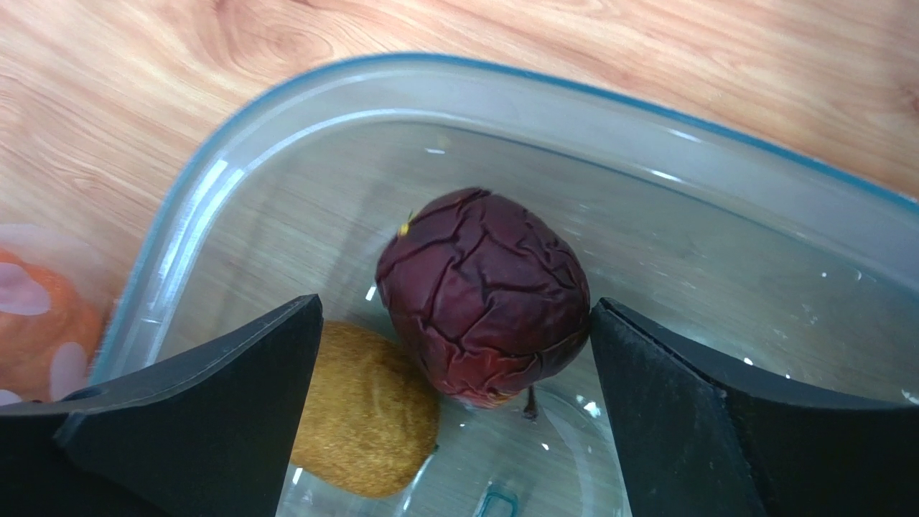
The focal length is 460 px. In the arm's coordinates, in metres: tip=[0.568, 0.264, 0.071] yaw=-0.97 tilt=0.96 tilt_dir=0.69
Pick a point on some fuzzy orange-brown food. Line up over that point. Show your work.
Fuzzy orange-brown food: at (365, 440)
Spot straight below the gripper: (451, 310)
Error right in the image ≈ -0.029 m
Error up in the image ≈ -0.043 m
Image right, in the arm's axes = (cos(yaw), sin(yaw)) = (cos(-0.97), sin(-0.97)) = (0.565, -0.825)
Image up, in the arm's axes = (-sin(yaw), cos(yaw)) = (0.825, 0.565)
Move = error right × image right + error up × image up = -0.029 × (0.565, -0.825) + (-0.043) × (0.825, 0.565) = (-0.052, 0.000) m
Target = tip + move = (0.568, 0.264) + (-0.052, 0.000) = (0.516, 0.264) m
Distance to move = √((-0.052)² + 0.000²) = 0.052 m
Already lined up (within 0.02 m)? 0.052 ≥ 0.02, so no
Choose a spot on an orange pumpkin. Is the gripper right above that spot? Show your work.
Orange pumpkin: at (65, 338)
Spot straight below the gripper: (451, 310)
Error right in the image ≈ -0.177 m
Error up in the image ≈ -0.014 m
Image right, in the arm's axes = (cos(yaw), sin(yaw)) = (cos(-0.97), sin(-0.97)) = (0.565, -0.825)
Image up, in the arm's axes = (-sin(yaw), cos(yaw)) = (0.825, 0.565)
Move = error right × image right + error up × image up = -0.177 × (0.565, -0.825) + (-0.014) × (0.825, 0.565) = (-0.112, 0.138) m
Target = tip + move = (0.568, 0.264) + (-0.112, 0.138) = (0.456, 0.402) m
Distance to move = √((-0.112)² + 0.138²) = 0.178 m
Lined up (within 0.02 m)? 0.178 ≥ 0.02, so no
